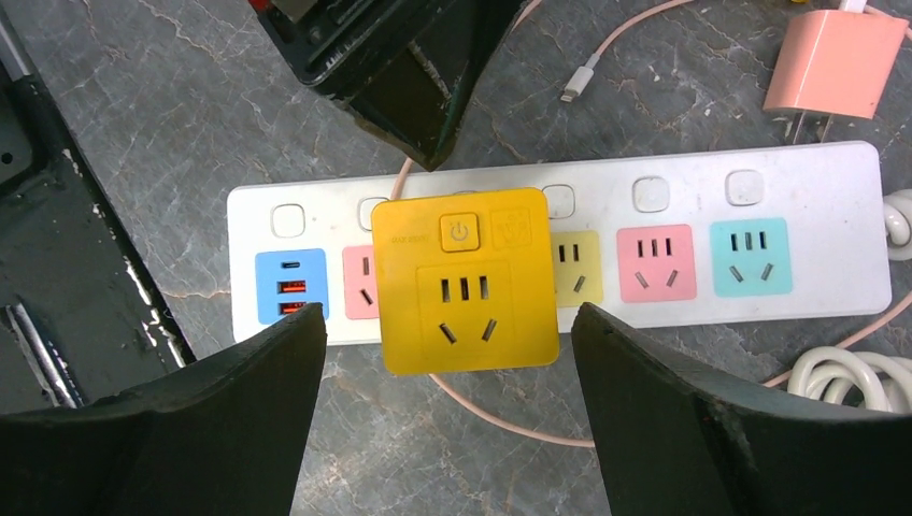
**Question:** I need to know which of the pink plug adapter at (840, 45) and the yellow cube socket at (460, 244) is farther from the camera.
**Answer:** The pink plug adapter

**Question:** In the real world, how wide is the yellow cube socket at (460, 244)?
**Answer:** 2 in

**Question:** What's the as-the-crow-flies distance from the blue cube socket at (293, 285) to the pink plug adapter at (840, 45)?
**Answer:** 11 in

